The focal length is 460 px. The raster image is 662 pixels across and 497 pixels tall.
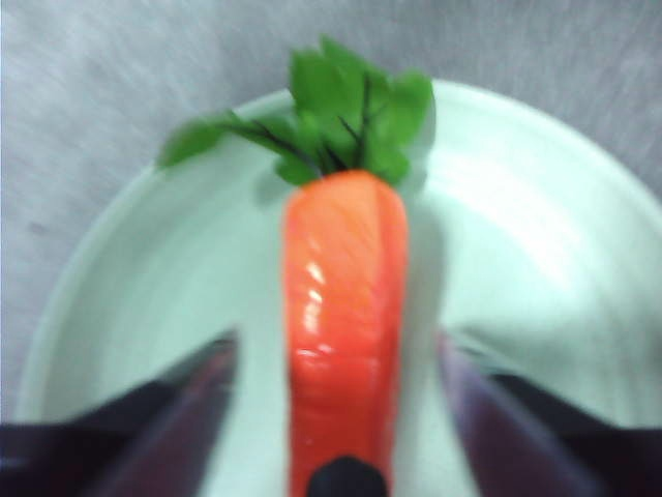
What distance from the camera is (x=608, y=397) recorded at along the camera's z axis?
0.132m

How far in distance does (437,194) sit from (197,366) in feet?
0.337

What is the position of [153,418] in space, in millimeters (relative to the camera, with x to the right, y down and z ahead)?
(-33, 30, 82)

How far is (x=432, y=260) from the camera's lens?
0.159 m

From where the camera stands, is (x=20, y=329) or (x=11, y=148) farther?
(x=11, y=148)

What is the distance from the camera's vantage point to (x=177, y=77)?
217mm

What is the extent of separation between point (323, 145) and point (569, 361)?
0.316 ft

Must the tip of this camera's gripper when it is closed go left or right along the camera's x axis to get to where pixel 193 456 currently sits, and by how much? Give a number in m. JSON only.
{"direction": "left", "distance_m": 0.031}

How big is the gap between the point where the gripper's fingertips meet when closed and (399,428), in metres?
0.036

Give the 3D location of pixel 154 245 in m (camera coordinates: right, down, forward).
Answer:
(-0.073, 0.000, 0.185)

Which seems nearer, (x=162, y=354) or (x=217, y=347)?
(x=217, y=347)

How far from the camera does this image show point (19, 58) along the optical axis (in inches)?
9.83

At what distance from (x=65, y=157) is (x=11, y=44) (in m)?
0.099

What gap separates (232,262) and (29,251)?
0.316 feet

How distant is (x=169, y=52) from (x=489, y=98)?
156mm

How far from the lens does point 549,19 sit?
7.18 inches

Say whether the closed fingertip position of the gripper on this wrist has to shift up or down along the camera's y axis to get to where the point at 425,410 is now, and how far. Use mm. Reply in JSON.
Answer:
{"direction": "down", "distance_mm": 24}

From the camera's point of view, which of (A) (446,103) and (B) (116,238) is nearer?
(A) (446,103)

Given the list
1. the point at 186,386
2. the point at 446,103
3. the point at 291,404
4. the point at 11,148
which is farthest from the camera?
the point at 11,148

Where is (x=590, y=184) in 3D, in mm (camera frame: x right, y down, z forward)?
(74, -18, 138)

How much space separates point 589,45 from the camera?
0.174 metres

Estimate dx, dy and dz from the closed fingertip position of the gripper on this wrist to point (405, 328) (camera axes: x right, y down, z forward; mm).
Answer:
(22, 1, 18)

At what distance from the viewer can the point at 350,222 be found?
0.412 feet

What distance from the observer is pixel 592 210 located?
0.139 meters

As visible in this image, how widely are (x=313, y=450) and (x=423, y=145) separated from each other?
10.7 centimetres

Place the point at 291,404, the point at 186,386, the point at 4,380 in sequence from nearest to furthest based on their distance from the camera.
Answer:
the point at 186,386 → the point at 291,404 → the point at 4,380

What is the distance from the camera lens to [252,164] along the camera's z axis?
188 millimetres
